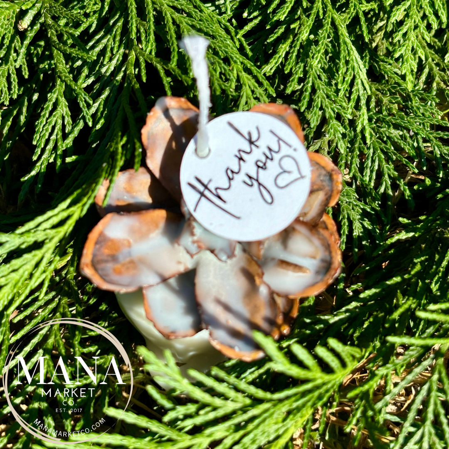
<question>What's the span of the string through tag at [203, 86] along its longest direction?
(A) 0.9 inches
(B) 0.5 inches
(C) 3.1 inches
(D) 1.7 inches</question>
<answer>A</answer>
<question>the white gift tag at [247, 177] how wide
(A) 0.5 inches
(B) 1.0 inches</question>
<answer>B</answer>
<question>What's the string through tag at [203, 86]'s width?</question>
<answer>0.1 inches.</answer>
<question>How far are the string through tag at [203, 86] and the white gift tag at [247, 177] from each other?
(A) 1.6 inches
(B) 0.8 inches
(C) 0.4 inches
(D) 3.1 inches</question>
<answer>B</answer>
